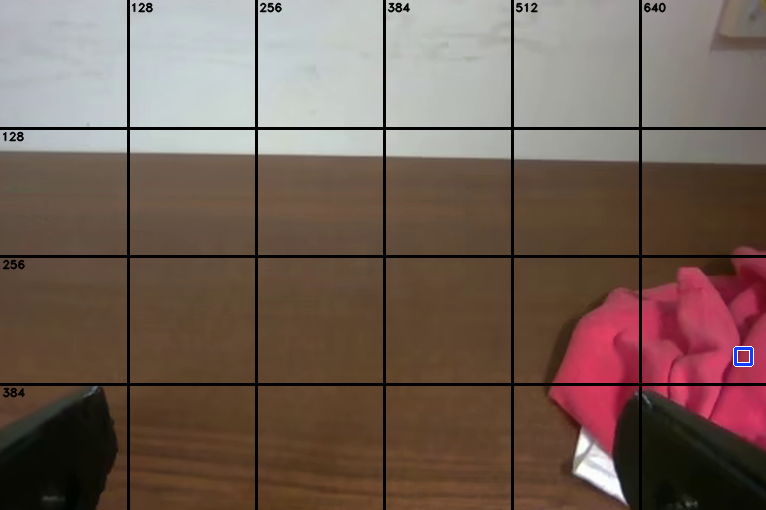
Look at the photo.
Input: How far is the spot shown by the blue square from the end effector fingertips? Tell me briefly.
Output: 285 millimeters in a straight line.
